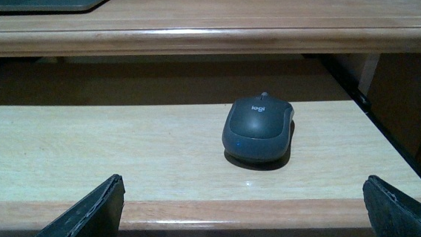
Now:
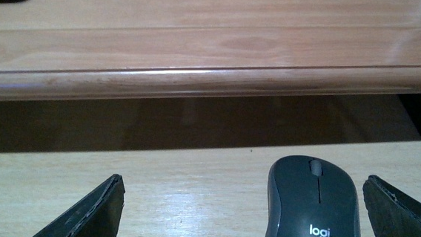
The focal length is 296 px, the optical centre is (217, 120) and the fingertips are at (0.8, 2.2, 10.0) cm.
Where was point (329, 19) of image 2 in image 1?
[271, 14]
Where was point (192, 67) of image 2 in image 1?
[181, 28]
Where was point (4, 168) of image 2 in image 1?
[51, 112]
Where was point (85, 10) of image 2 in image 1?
[122, 14]
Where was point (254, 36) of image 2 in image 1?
[221, 20]
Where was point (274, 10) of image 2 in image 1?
[237, 14]
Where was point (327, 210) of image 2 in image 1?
[265, 102]
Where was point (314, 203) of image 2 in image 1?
[257, 99]
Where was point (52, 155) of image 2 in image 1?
[85, 107]
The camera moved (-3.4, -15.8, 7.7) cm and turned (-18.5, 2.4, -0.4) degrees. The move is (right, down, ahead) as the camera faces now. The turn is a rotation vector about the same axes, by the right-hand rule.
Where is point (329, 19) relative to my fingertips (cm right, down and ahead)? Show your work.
In image 1: (271, 14)
Lens distortion: small
With the camera's turn undone = (271, 14) rotated by (18.5, -2.4, 0.4) degrees = (269, -111)
Disparity in y = -111 - 19 = -130 px
Pixels from centre = -111 - 120 = -231 px
Depth = (focal length * move down - pixels from centre * move ahead) / disparity = (296 * (-15.8) - (-231) * 7.7) / (-130) = (-4676.8 - (-1778.7)) / (-130) = -2898.1 / (-130) = 22.3 cm
Right of the camera = (x - centre x) * depth / focal length = (329 - 217) * 22.3 / 296 = 8.4 cm
Down from the camera = (y - centre y) * depth / focal length = (19 - 120) * 22.3 / 296 = -7.6 cm
Offset = (right, down, depth) - fingertips = (8.4, -7.6, 22.3) - (0.8, 2.2, 10.0) = (7.6, -9.8, 12.3) cm
Between the fingers? no
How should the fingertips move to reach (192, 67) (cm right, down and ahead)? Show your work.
In image 1: (181, 28)
Lens distortion: small
With the camera's turn undone = (181, 28) rotated by (18.5, -2.4, 0.4) degrees = (162, -95)
Disparity in y = -95 - 67 = -162 px
Pixels from centre = -95 - 120 = -215 px
Depth = (focal length * move down - pixels from centre * move ahead) / disparity = (296 * (-15.8) - (-215) * 7.7) / (-162) = (-4676.8 - (-1655.5)) / (-162) = -3021.3 / (-162) = 18.7 cm
Right of the camera = (x - centre x) * depth / focal length = (192 - 217) * 18.7 / 296 = -1.6 cm
Down from the camera = (y - centre y) * depth / focal length = (67 - 120) * 18.7 / 296 = -3.3 cm
Offset = (right, down, depth) - fingertips = (-1.6, -3.3, 18.7) - (0.8, 2.2, 10.0) = (-2.4, -5.5, 8.7) cm
Between the fingers? no
